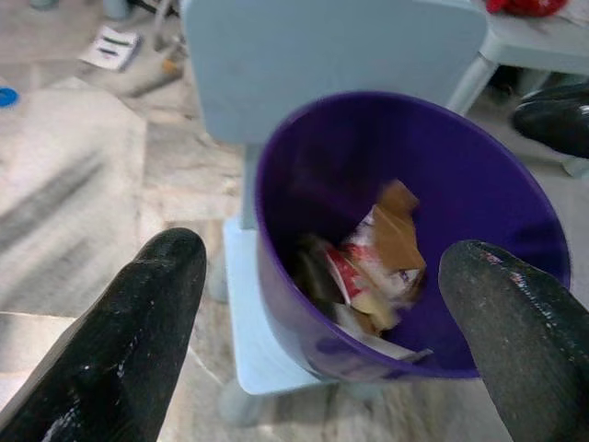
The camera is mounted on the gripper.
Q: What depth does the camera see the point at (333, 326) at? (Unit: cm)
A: approximately 24.3cm
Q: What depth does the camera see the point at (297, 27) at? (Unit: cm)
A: approximately 38.3cm
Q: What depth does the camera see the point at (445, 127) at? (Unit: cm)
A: approximately 39.1cm
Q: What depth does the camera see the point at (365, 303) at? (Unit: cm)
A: approximately 49.9cm
